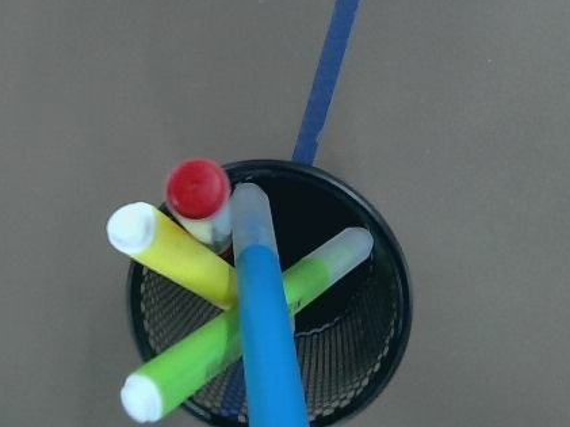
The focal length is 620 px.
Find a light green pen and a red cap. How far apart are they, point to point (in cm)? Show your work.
Light green pen: at (172, 376), depth ~ 15.9 cm
Red cap: at (199, 186), depth ~ 15.4 cm
Gap in the image plane ~ 4.9 cm
Depth gap = 15.9 - 15.4 = 0.5 cm
Distance = sqrt(gap in the image plane**2 + depth gap**2) = sqrt(4.9**2 + 0.5**2) = 4.9 cm
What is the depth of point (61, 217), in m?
0.306
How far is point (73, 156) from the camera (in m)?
0.302
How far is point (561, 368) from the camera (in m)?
0.277
